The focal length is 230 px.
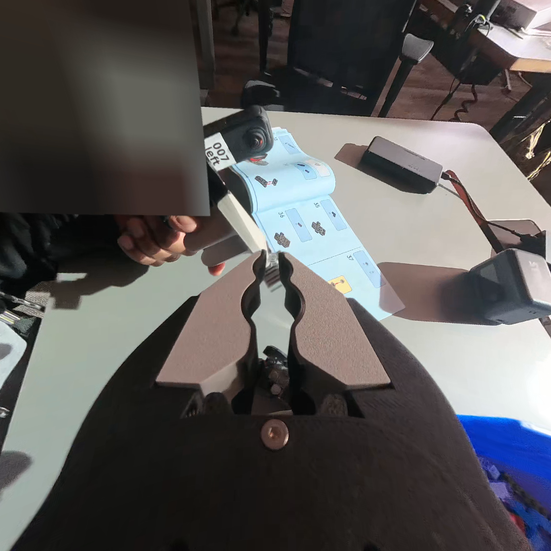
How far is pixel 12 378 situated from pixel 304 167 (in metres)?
0.389

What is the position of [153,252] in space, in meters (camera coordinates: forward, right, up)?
(0.218, -0.115, 0.022)

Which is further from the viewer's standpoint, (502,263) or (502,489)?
(502,263)

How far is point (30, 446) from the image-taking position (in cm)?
18.5

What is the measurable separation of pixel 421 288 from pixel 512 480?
0.195m

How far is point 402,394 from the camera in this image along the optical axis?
63 mm

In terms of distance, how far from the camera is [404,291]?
0.297 meters

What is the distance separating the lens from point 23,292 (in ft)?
0.796

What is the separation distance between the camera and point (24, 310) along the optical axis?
0.225 metres

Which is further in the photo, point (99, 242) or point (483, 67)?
point (483, 67)

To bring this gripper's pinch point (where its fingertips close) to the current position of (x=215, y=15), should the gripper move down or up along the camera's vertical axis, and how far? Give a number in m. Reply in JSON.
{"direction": "up", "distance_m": 2.771}

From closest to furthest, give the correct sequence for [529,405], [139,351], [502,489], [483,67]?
[139,351] < [502,489] < [529,405] < [483,67]

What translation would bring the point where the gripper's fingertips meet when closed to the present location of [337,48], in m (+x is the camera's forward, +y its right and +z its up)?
(0.843, 0.269, 0.962)

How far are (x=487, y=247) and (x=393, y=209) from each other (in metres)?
0.150

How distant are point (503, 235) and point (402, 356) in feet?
1.466

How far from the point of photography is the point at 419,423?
0.187 ft

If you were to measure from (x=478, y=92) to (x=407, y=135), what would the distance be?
11.153 feet

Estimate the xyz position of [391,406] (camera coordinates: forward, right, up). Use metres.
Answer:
(0.060, 0.030, -0.034)

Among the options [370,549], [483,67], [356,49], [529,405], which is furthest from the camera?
[356,49]

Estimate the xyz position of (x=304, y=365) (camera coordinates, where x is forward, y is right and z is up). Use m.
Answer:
(0.070, 0.009, -0.027)

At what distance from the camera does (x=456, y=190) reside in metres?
0.403

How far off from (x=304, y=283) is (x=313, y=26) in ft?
4.539

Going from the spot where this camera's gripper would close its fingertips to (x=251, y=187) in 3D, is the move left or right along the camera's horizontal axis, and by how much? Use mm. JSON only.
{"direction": "left", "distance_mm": 29}

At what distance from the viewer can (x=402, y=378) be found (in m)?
0.067

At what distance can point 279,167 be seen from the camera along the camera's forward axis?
33.3 centimetres

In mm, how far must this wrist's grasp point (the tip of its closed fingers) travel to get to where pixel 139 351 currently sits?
99
